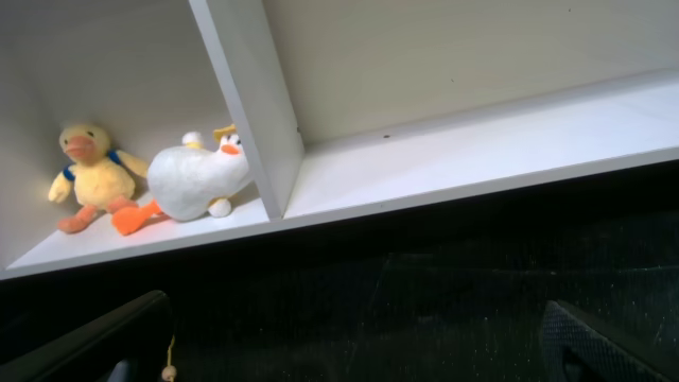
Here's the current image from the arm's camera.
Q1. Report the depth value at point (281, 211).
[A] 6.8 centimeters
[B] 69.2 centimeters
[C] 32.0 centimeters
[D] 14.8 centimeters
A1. C

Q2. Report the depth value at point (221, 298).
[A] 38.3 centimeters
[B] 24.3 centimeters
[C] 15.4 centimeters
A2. A

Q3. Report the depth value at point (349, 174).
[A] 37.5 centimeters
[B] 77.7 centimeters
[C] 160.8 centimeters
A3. A

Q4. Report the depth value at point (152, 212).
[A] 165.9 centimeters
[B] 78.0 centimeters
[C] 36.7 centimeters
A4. C

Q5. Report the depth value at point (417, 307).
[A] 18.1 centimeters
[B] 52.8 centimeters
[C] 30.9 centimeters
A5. C

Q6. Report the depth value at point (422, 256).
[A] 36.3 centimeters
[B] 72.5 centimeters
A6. A

